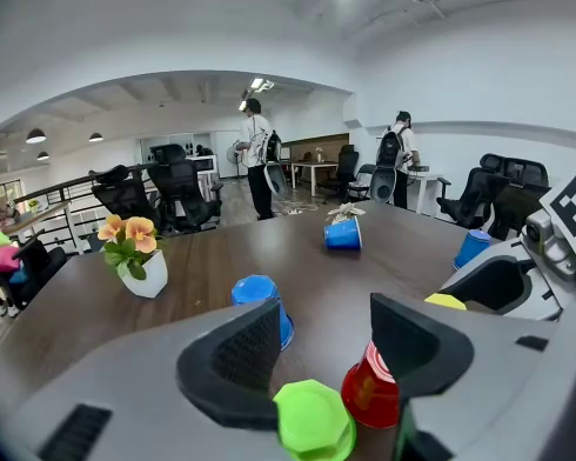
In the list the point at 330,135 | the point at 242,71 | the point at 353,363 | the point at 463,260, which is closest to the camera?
the point at 353,363

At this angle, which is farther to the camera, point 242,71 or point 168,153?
point 242,71

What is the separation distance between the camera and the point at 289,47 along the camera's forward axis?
5.930 ft

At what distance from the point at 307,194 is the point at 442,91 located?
321.6cm

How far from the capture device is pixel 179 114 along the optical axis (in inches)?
154.67

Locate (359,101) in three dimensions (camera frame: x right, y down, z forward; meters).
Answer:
(1.171, -2.244, 2.421)

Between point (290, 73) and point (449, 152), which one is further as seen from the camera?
point (290, 73)

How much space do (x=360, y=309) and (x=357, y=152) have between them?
3.335 meters

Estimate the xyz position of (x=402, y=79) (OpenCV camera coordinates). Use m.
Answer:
(1.573, -2.173, 1.647)

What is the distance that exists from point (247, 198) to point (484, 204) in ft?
13.527

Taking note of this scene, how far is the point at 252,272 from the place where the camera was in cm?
35.1

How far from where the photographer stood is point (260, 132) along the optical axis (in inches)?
76.45

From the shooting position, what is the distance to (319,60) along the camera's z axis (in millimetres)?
1998

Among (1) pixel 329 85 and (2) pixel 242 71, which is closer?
(2) pixel 242 71

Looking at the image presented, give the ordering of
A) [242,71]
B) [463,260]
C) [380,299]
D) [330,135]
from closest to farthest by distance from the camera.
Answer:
[380,299] < [463,260] < [242,71] < [330,135]

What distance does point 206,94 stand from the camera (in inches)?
154.89

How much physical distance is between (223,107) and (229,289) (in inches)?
219.99

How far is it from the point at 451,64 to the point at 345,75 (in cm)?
171.2

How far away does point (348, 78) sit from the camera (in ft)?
7.330

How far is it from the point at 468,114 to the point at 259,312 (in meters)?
2.665

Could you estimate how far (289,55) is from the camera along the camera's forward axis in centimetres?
186.7

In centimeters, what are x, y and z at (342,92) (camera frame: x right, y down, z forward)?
(87.9, -242.7, 244.4)

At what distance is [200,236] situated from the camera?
514mm
